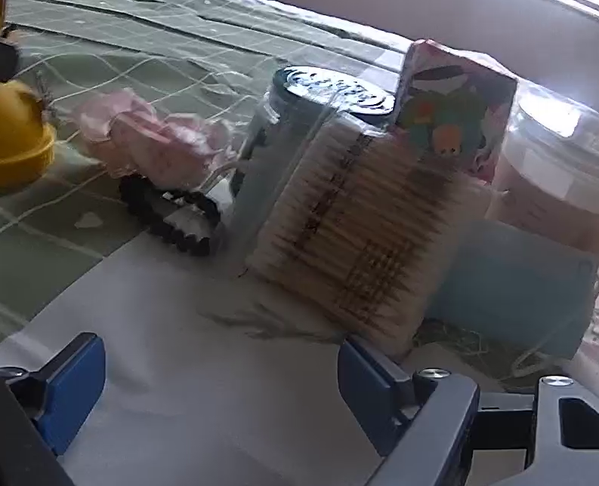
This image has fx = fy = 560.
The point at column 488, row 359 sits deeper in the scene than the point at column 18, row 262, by 0.03 metres.
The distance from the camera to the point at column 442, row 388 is 0.09 metres.
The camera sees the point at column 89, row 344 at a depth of 0.12 metres.
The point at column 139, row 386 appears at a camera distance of 0.16 metres.
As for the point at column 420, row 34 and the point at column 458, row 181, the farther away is the point at column 420, row 34.
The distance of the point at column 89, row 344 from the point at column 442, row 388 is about 0.07 metres.
